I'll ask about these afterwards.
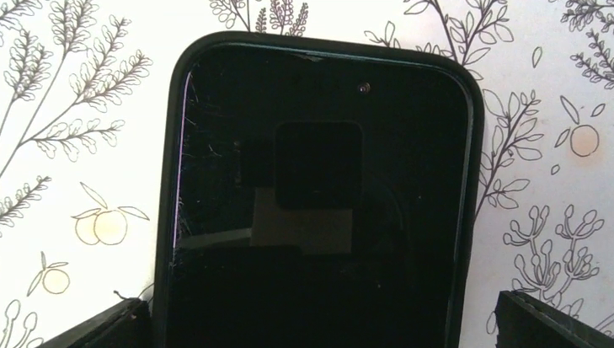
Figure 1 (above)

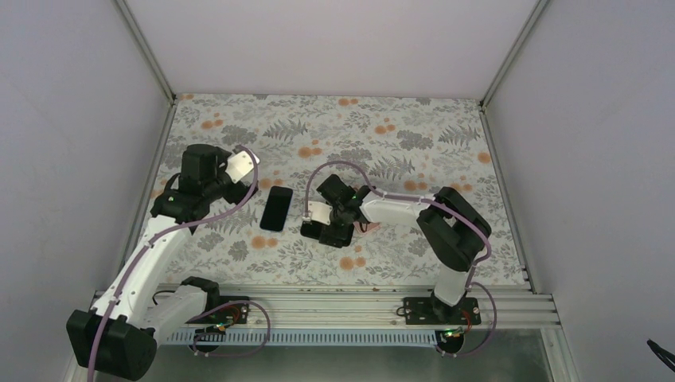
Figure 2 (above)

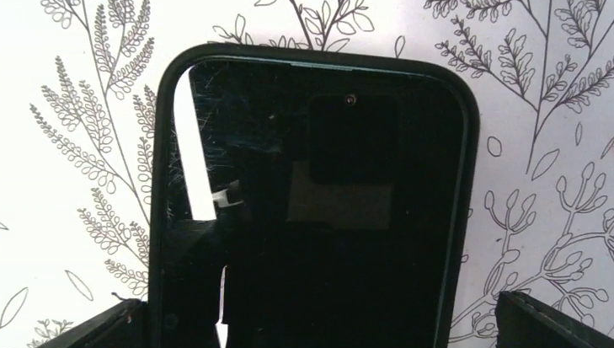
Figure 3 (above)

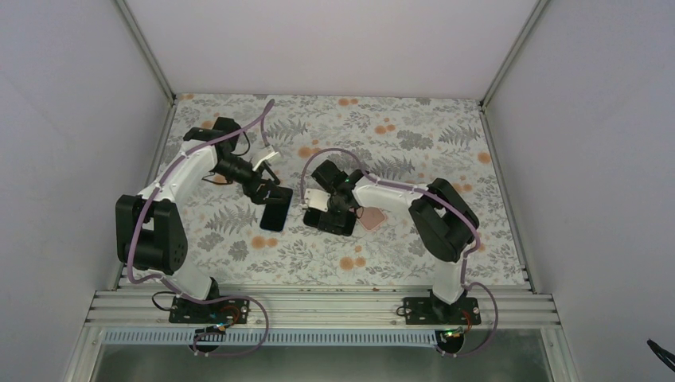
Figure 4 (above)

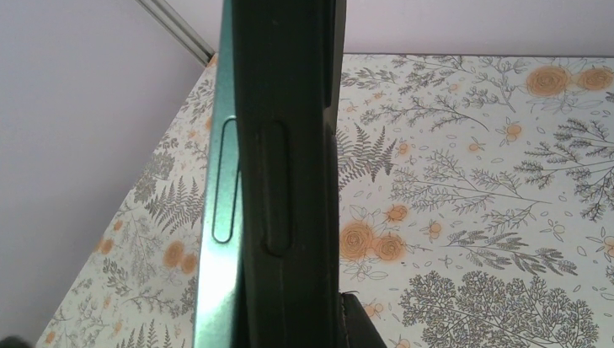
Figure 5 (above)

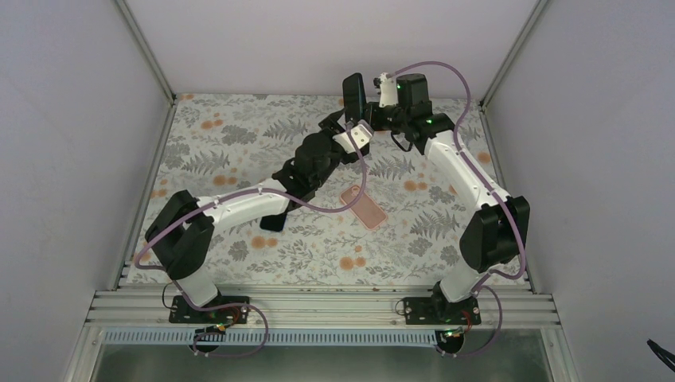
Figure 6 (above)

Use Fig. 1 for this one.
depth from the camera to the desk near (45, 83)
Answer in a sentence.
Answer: It's 0.095 meters away.
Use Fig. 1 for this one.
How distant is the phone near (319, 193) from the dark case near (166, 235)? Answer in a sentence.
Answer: It's about 0.041 meters.
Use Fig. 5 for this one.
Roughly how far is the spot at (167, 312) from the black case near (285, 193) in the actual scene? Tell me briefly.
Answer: 0.516 meters or so.
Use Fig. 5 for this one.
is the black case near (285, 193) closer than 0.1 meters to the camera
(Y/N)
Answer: Y
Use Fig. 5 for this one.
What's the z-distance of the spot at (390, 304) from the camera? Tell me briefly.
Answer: Approximately 0.348 meters.
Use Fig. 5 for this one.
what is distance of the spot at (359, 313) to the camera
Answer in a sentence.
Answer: I'd say 0.078 meters.
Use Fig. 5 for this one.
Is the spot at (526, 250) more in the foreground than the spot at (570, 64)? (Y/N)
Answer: Y
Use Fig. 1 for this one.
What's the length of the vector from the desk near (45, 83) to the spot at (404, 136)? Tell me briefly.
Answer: Somewhere around 0.093 meters.
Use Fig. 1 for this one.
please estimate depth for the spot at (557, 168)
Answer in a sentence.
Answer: Its depth is about 0.100 meters.
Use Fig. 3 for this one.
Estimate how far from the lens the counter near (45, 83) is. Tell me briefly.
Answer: Close to 0.093 meters.
